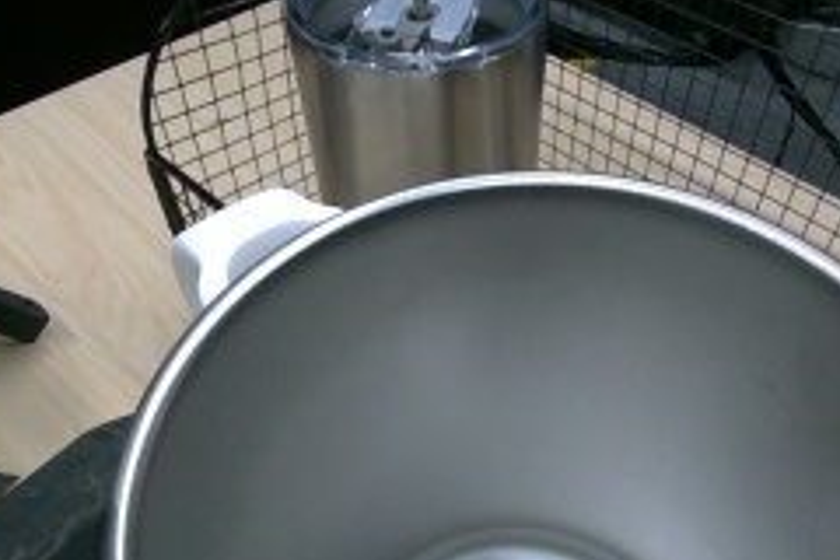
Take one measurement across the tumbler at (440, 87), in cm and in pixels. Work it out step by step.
True size ≈ 7.9 cm
Edges: (299, 87), (540, 87)
Size in the image = 540 − 299 = 241 px
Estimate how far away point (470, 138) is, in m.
0.25
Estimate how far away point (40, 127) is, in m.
0.50
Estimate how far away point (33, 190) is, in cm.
45.9
